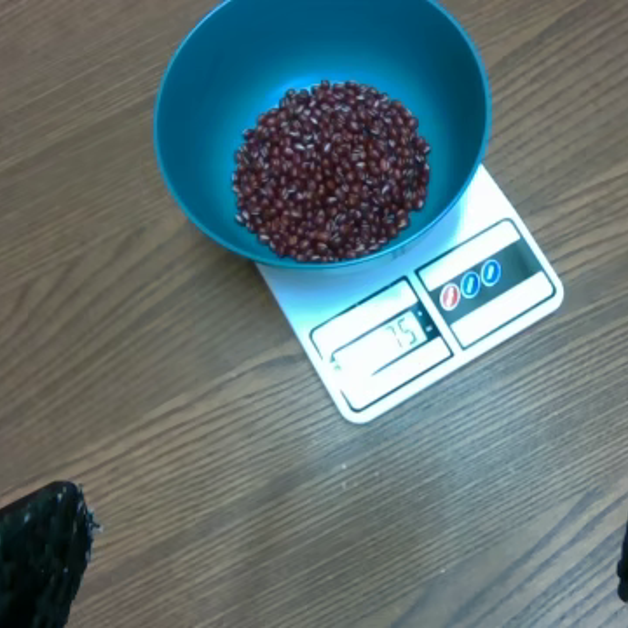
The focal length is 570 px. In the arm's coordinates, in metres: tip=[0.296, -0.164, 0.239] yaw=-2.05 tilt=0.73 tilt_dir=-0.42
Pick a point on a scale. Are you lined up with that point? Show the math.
Scale: pixel (395, 316)
Where the gripper would land if lowered straight down: (383, 488)
Gap right in the picture: about 0.007 m
Gap up in the picture: about 0.099 m
Picture right, in the arm's axes = (cos(yaw), sin(yaw)) = (cos(-2.05), sin(-2.05)) = (-0.461, -0.887)
Picture up, in the arm's axes = (-sin(yaw), cos(yaw)) = (0.887, -0.461)
Move = gap right * picture right + gap up * picture up = 0.007 * (-0.461, -0.887) + 0.099 * (0.887, -0.461) = (0.085, -0.052) m
Goal = tip + move = (0.296, -0.164) + (0.085, -0.052) = (0.381, -0.216) m
Distance to move = sqrt(0.085^2 + (-0.052)^2) = 0.100 m
Lined up (within 0.02 m)? 0.100 >= 0.02, so no
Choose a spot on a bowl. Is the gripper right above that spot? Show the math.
Bowl: pixel (267, 46)
Where the gripper would land if lowered straight down: (383, 488)
Gap right in the picture: about -0.066 m
Gap up in the picture: about 0.244 m
Picture right, in the arm's axes = (cos(yaw), sin(yaw)) = (cos(-2.05), sin(-2.05)) = (-0.461, -0.887)
Picture up, in the arm's axes = (-sin(yaw), cos(yaw)) = (0.887, -0.461)
Move = gap right * picture right + gap up * picture up = -0.066 * (-0.461, -0.887) + 0.244 * (0.887, -0.461) = (0.247, -0.054) m
Goal = tip + move = (0.296, -0.164) + (0.247, -0.054) = (0.543, -0.218) m
Distance to move = sqrt(0.247^2 + (-0.054)^2) = 0.253 m
Lined up (within 0.02 m)? 0.253 >= 0.02, so no
